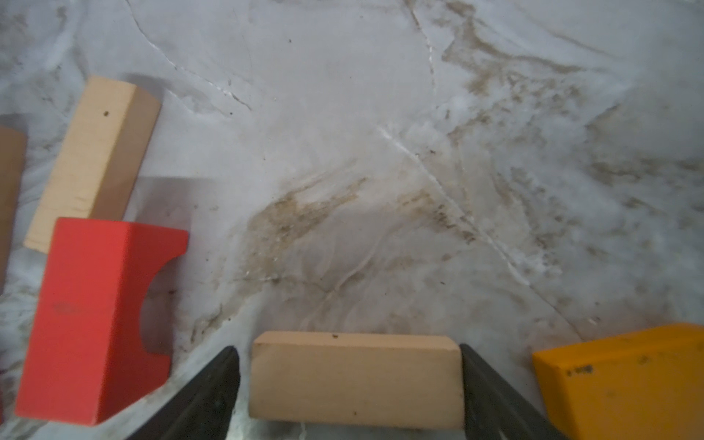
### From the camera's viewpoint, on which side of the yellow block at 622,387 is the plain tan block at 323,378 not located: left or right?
right

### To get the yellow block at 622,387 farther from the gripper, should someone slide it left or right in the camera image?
right

